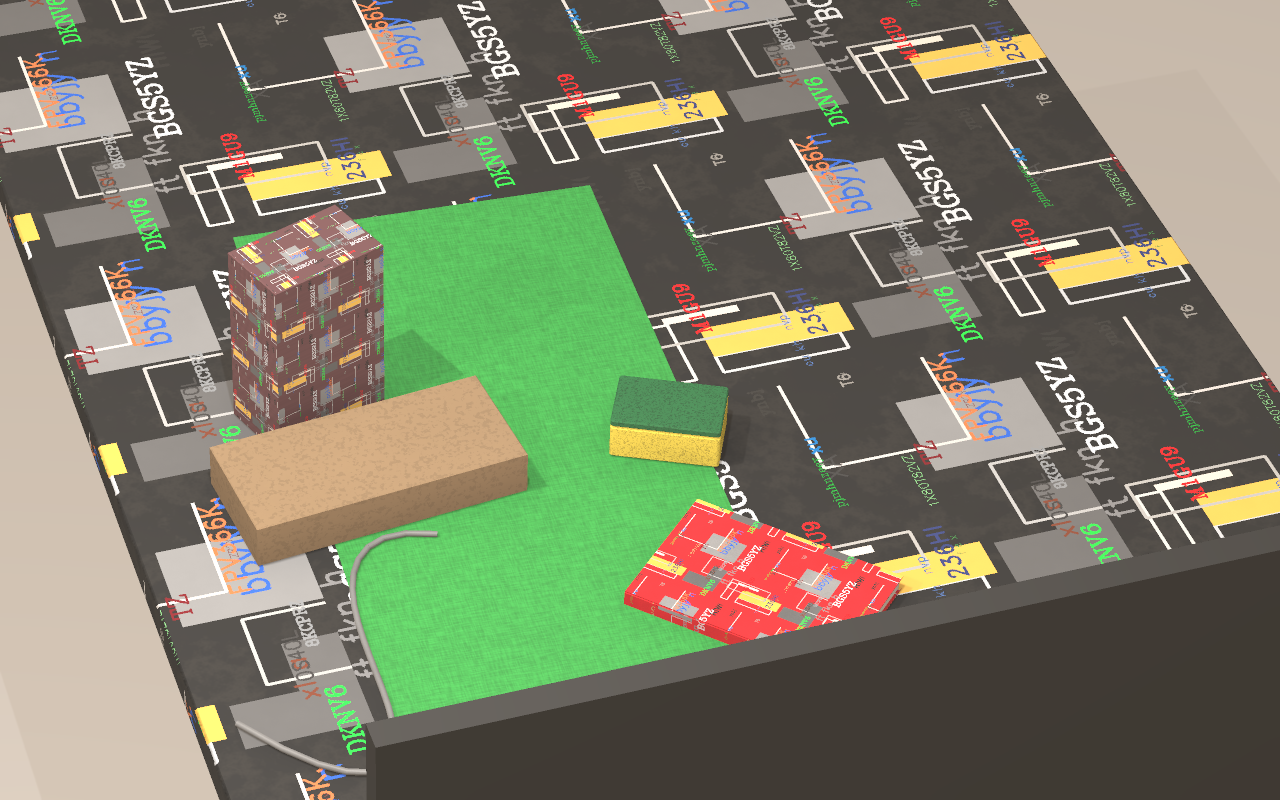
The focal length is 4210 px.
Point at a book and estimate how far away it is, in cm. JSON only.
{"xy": [753, 579], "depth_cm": 312.8}
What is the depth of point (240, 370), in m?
3.227
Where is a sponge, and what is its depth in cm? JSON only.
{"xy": [668, 421], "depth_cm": 322.3}
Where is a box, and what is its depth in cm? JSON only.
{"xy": [367, 469], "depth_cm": 316.9}
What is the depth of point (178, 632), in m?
3.083
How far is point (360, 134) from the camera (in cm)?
354.6
